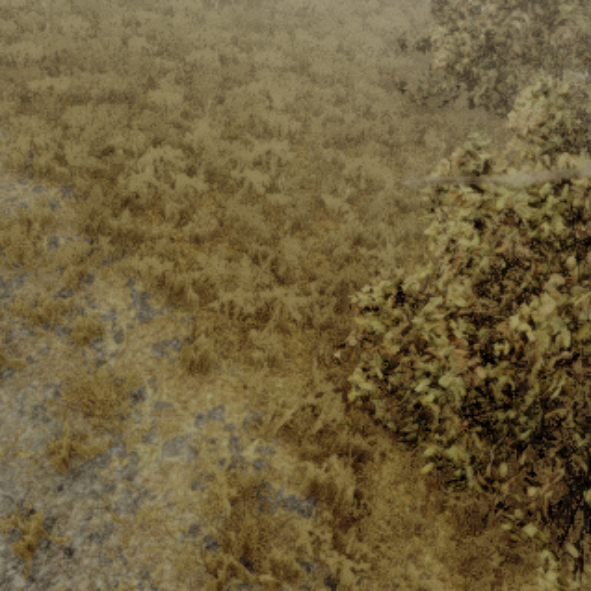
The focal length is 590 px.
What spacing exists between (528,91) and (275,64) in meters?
6.81

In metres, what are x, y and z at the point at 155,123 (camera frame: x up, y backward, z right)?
(2.65, -9.07, -2.11)

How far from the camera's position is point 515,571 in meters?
5.84

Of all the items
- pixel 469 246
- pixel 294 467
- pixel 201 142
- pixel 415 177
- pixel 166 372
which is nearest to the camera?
pixel 415 177

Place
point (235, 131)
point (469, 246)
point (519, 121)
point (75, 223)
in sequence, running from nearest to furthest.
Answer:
point (469, 246) < point (519, 121) < point (75, 223) < point (235, 131)

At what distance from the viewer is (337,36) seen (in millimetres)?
11942

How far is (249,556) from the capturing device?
5.64 meters

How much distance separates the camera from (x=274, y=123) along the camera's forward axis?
9219mm

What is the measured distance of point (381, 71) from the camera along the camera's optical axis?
37.5 ft

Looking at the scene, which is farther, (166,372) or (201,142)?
(201,142)

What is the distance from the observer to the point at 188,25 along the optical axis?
1182cm

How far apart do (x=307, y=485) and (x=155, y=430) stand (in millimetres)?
1584

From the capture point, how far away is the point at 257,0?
504 inches

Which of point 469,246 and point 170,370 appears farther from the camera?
point 170,370

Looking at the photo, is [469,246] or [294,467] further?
[294,467]

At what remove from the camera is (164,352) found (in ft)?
22.8

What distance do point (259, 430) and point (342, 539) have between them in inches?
53.1

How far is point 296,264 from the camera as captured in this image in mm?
7792

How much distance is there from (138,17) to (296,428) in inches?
351

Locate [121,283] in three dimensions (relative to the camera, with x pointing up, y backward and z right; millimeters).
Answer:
(212, -7535, -2026)

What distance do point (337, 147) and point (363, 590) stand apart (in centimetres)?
655

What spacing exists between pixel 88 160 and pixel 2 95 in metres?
2.45

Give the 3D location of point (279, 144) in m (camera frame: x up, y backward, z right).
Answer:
(2.29, -8.76, -0.23)
